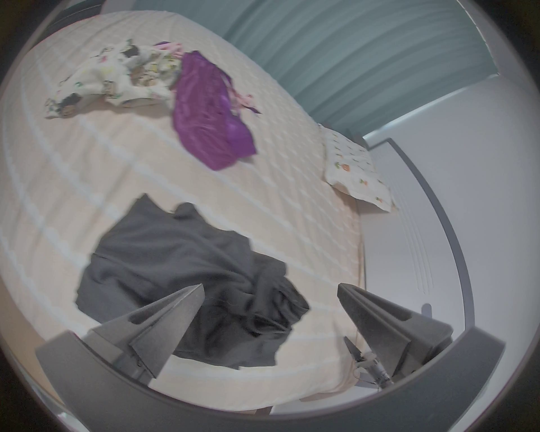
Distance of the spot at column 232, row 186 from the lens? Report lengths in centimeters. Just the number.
27.7
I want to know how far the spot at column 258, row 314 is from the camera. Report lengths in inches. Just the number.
7.7
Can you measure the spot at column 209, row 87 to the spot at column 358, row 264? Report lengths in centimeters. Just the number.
82.4
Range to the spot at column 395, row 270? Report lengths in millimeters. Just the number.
468
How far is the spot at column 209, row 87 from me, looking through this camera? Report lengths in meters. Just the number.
0.249
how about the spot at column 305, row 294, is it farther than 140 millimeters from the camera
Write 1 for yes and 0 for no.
1
